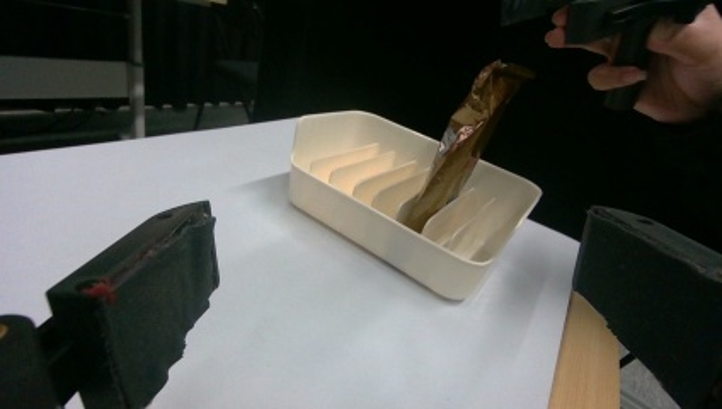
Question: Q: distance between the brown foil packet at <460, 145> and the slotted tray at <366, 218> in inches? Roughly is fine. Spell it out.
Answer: Four inches.

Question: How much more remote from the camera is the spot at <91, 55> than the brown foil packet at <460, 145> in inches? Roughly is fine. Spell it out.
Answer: Fifty-six inches.

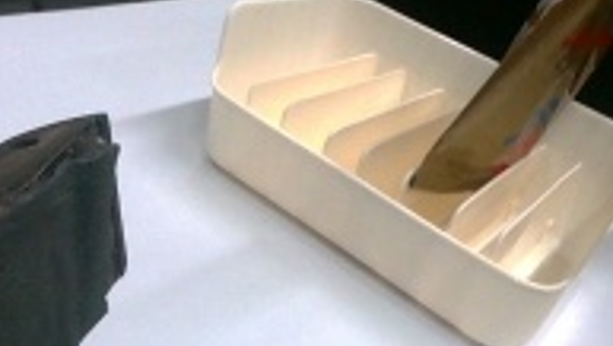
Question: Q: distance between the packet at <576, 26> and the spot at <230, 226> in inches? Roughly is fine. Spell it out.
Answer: Eight inches.

